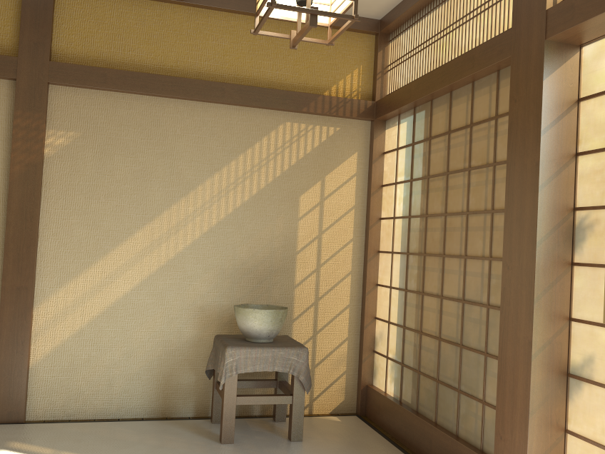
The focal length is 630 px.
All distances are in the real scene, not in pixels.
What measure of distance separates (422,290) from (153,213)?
6.27ft

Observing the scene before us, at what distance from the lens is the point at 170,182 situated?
446cm

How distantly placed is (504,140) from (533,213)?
1.88 ft

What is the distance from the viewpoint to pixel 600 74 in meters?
2.76

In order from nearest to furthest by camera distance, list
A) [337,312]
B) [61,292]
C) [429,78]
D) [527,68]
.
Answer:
[527,68], [429,78], [61,292], [337,312]

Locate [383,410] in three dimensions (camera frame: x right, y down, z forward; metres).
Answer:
(0.57, 1.28, 4.42)

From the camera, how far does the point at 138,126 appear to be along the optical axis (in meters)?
4.40

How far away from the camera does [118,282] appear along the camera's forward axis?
4.36 metres

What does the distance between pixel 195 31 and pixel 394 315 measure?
8.08ft

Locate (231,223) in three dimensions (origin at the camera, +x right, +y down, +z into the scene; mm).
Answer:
(-511, -23, 4569)

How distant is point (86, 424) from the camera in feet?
13.6

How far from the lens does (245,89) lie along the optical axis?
14.9 feet

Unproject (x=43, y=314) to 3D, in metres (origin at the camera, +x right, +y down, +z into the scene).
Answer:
(-1.71, 0.58, 4.23)

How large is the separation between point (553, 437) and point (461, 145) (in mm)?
1673

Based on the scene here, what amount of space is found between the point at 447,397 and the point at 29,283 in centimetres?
273

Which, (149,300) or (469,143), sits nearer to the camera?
(469,143)

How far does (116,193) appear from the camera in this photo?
436 cm

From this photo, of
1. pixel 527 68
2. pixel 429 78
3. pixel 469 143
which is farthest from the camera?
pixel 429 78

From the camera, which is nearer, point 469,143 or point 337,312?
point 469,143

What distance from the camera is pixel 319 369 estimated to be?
4.73m

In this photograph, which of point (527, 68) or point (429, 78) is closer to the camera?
point (527, 68)

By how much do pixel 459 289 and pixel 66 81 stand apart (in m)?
2.86

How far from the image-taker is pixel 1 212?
417 cm
